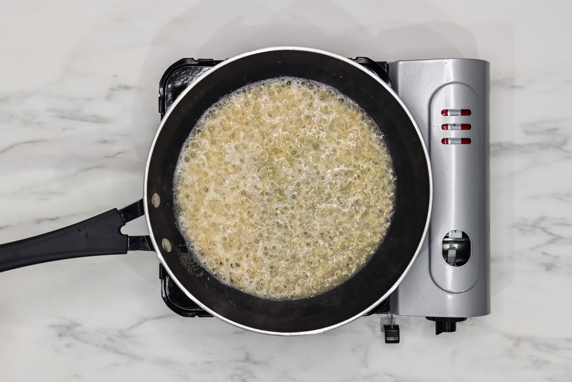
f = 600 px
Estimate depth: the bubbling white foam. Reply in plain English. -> It's about 630 mm away.
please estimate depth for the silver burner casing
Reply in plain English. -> Somewhere near 592 mm.
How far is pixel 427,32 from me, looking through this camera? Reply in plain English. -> Approximately 668 mm.
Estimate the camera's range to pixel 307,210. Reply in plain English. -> 631 mm, roughly.
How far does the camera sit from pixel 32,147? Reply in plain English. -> About 674 mm.
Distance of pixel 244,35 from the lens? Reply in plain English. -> Around 664 mm.
